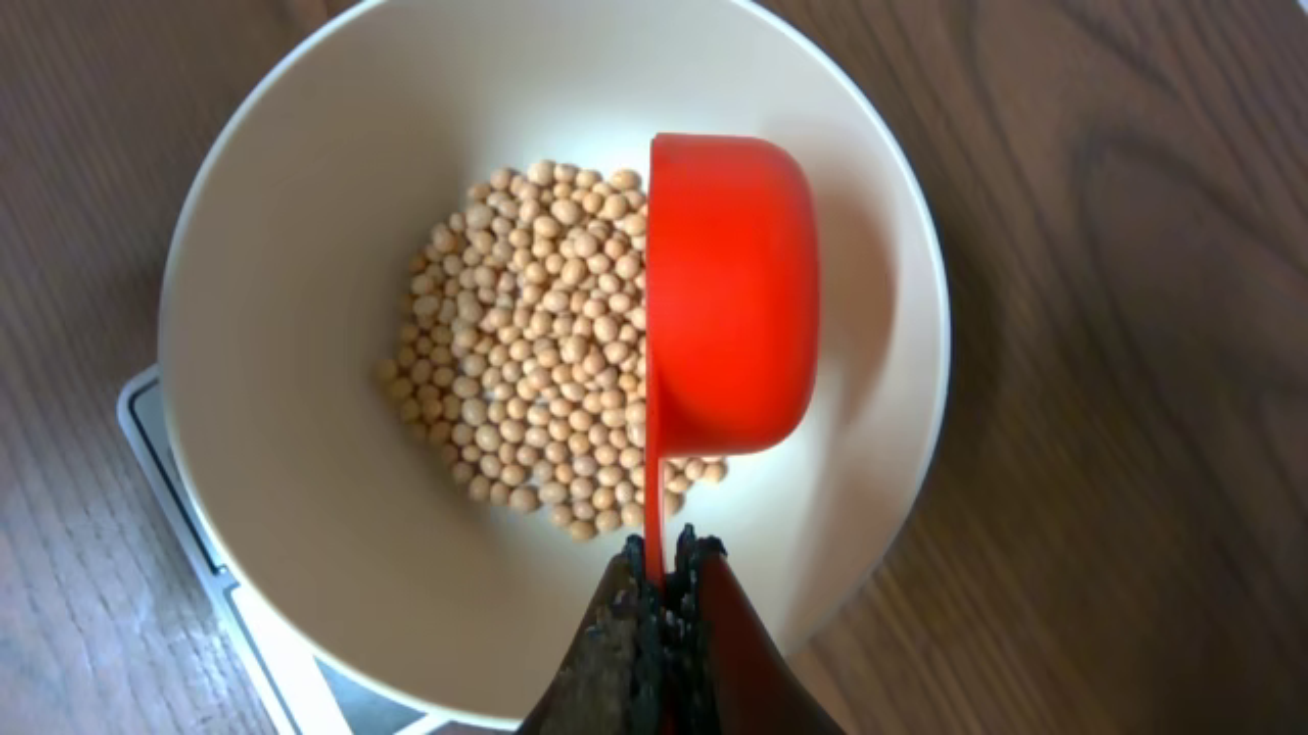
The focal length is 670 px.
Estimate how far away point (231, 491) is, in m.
0.141
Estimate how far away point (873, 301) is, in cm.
16.0
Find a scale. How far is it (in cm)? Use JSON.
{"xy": [319, 703], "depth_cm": 21.4}
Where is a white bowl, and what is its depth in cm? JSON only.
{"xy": [438, 90], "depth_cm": 17.1}
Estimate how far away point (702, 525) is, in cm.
19.1
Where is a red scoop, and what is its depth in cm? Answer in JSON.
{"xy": [732, 231], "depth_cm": 10.6}
